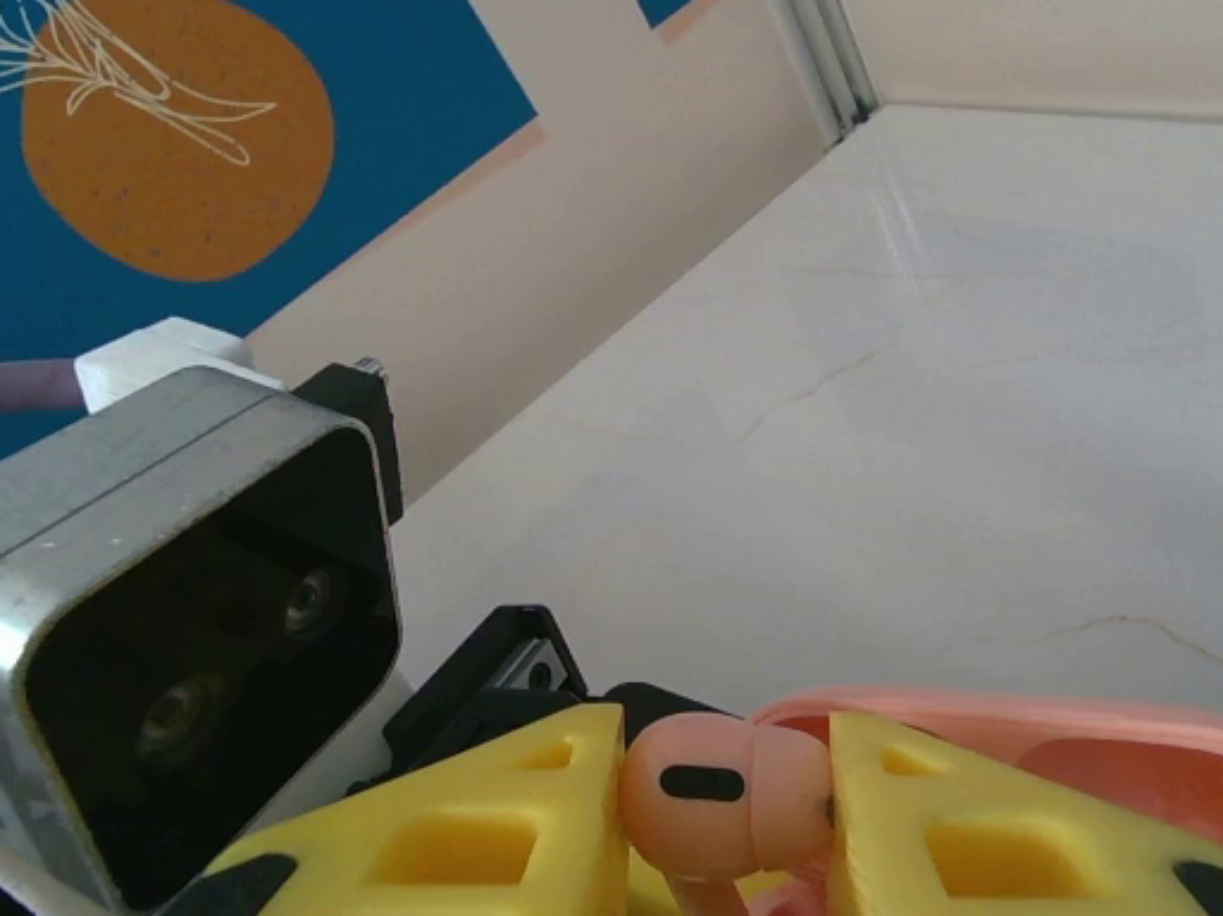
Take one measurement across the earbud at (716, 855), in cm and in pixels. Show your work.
Actual size ≈ 1.6 cm
Edges: (642, 855), (821, 855)
Apparent size = 821 - 642 = 179 px
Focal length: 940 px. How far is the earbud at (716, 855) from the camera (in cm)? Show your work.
Distance from the camera = focal length × actual size / apparent size = 940 × 1.6 / 179 = 8.4 cm
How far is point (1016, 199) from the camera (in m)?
0.545
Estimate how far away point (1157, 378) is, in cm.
40.1
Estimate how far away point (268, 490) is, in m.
0.090
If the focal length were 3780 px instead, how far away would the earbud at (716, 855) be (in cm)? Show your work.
Distance from the camera = focal length × actual size / apparent size = 3780 × 1.6 / 179 = 33.8 cm
